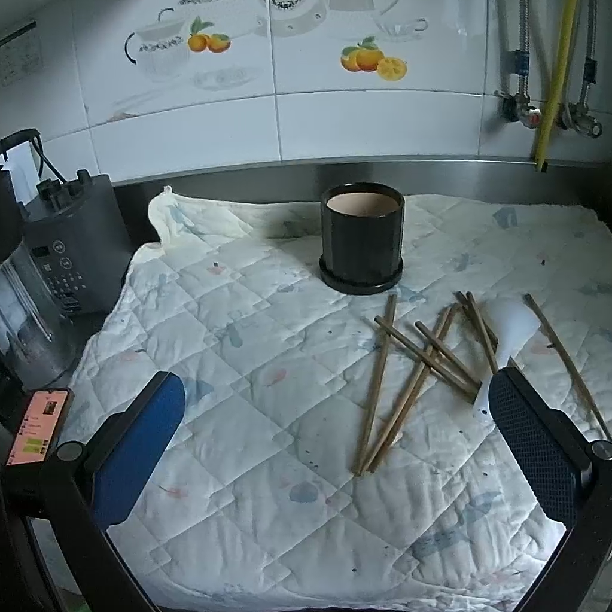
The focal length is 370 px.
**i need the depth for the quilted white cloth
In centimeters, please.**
24.1 cm

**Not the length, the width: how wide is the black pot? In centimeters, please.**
9.8 cm

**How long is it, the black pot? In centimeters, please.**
15.1 cm

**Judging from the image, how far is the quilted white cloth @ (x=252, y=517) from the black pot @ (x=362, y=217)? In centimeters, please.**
32.2 cm

